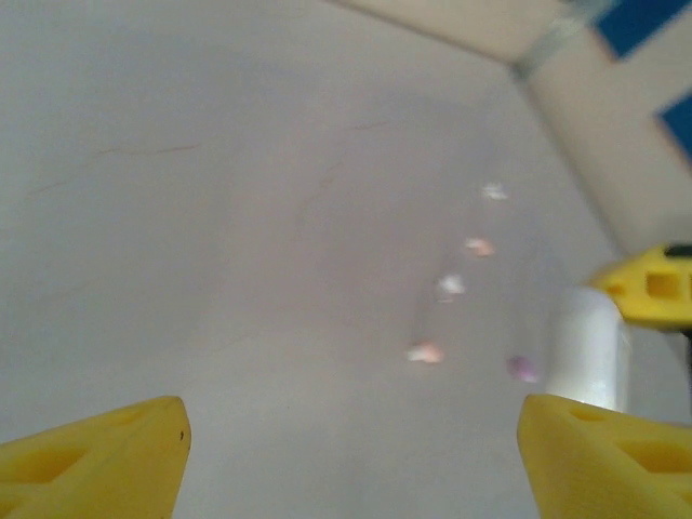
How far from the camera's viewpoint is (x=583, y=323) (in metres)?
0.13

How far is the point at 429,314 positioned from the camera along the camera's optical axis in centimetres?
39.3

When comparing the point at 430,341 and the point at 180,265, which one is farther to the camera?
the point at 430,341

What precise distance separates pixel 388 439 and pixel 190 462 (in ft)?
0.46

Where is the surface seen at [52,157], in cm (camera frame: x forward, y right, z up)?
(28.4, -19.8, 6.9)

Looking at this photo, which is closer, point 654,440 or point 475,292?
point 654,440

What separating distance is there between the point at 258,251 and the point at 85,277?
0.12m

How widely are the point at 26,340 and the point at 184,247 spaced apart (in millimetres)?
107

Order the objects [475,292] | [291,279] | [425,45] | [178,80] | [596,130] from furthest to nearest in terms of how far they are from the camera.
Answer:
[596,130]
[425,45]
[475,292]
[178,80]
[291,279]

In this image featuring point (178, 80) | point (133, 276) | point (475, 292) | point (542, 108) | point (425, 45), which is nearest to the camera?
point (133, 276)

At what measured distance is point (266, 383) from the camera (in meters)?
0.29

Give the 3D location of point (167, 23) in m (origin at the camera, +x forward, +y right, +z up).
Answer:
(0.397, -0.170, 0.223)

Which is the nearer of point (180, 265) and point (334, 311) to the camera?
point (180, 265)

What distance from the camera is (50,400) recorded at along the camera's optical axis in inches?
8.78

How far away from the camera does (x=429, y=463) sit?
32.0 cm

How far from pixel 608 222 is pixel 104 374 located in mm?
799

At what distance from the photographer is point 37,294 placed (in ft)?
0.80

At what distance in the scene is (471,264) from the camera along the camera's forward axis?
1.509 feet

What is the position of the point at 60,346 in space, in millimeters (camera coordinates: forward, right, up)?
(236, -161, -49)

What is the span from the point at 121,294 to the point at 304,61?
1.116 ft

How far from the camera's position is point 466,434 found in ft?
1.15

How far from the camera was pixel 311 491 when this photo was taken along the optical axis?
0.27 m

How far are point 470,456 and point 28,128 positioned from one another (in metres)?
0.41
